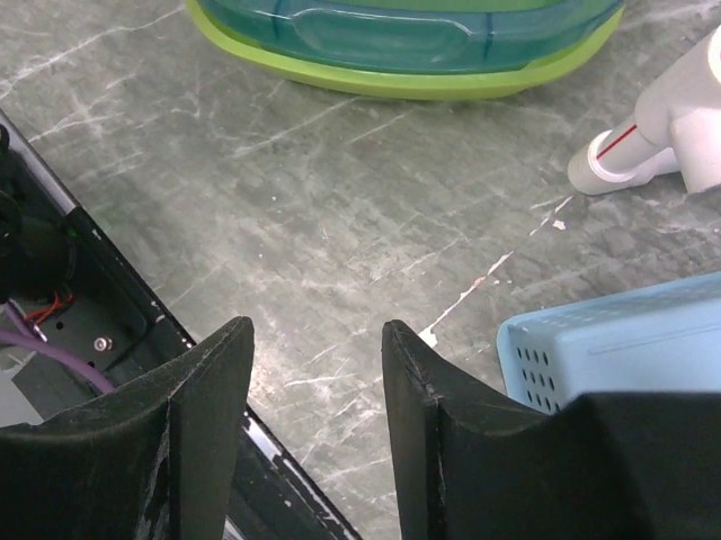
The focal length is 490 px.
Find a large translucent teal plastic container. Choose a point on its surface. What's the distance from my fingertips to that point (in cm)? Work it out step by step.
Where the fingertips would meet: pixel (317, 329), depth ≈ 14.9 cm
Large translucent teal plastic container: pixel (389, 39), depth ≈ 24.6 cm
Ahead = object depth − fingertip depth = 24.6 − 14.9 = 9.7 cm
Right of the fingertips ≈ 3.2 cm
Down from the fingertips ≈ -13.4 cm
Straight-line distance = √(ahead² + right² + down²) = √(9.7² + 3.2² + (-13.4)²) = 16.8 cm
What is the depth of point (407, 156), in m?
0.365
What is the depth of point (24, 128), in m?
0.403
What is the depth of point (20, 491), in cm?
4.5
